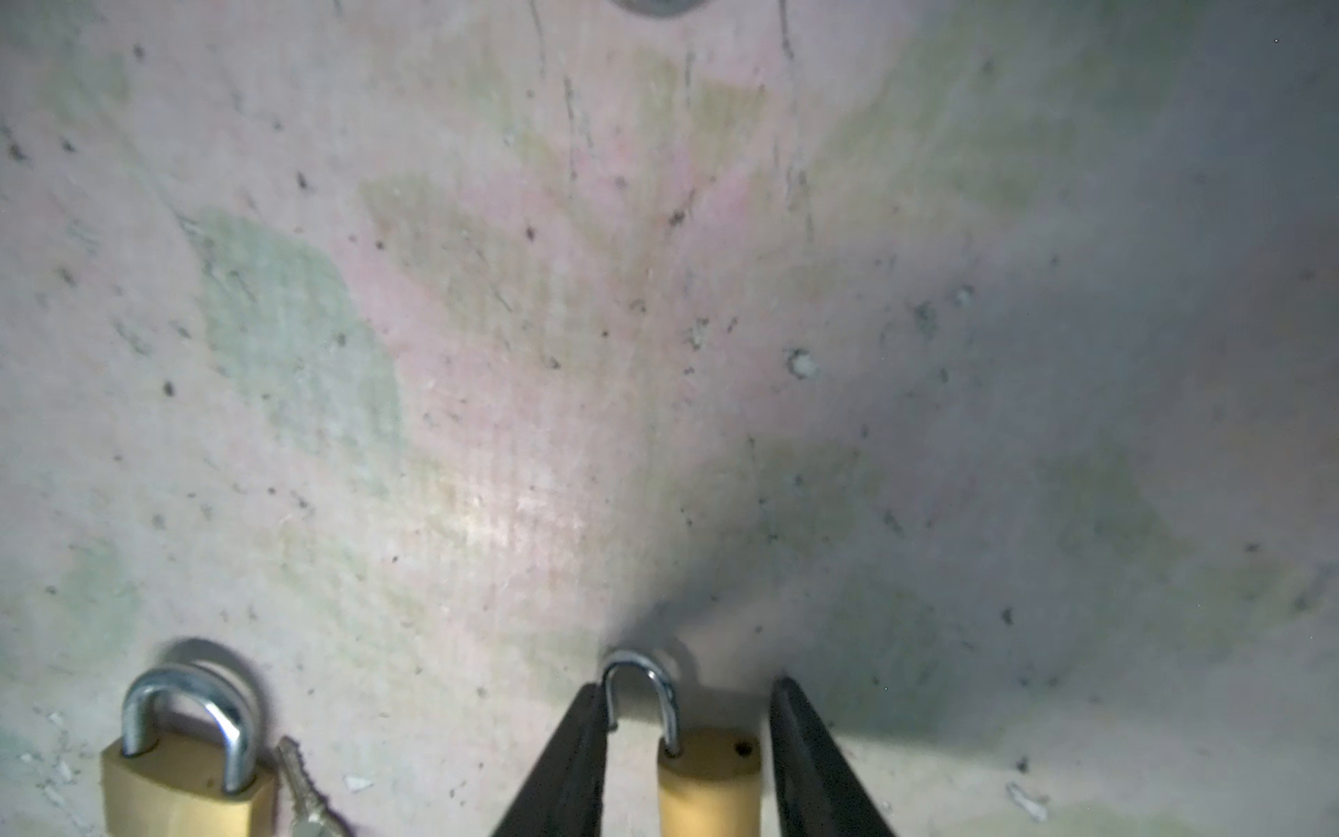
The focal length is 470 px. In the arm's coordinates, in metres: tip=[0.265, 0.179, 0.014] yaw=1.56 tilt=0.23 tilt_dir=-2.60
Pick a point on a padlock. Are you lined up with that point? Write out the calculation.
Padlock: at (706, 785)
Going straight down, the gripper lands at: (677, 699)
Offset right in the picture ~ 0.006 m
Offset up in the picture ~ -0.012 m
Picture right, in the arm's axes = (cos(yaw), sin(yaw)) = (cos(1.56), sin(1.56)) = (0.011, 1.000)
Picture up, in the arm's axes = (-sin(yaw), cos(yaw)) = (-1.000, 0.011)
Move = offset right * picture right + offset up * picture up = 0.006 * (0.011, 1.000) + (-0.012) * (-1.000, 0.011) = (0.012, 0.006) m
Goal = tip + move = (0.265, 0.179) + (0.012, 0.006) = (0.277, 0.185) m
Distance to move = sqrt(0.012**2 + 0.006**2) = 0.013 m
Lined up (within 0.02 m)? 0.013 < 0.02, so yes
